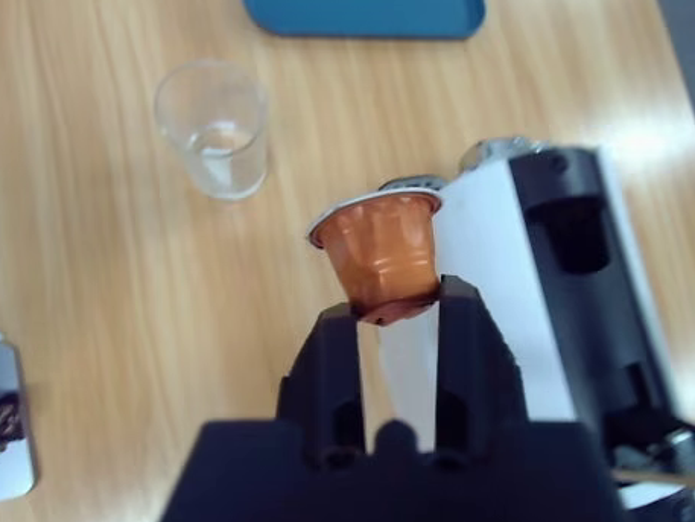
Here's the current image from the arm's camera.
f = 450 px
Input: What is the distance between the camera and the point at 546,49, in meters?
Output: 0.487m
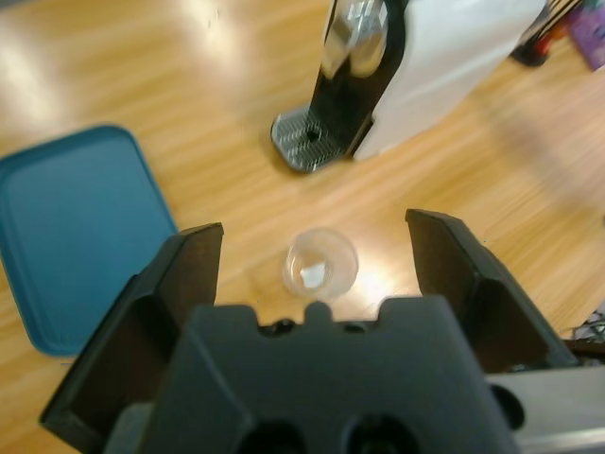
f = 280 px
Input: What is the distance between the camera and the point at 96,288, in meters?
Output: 0.303m
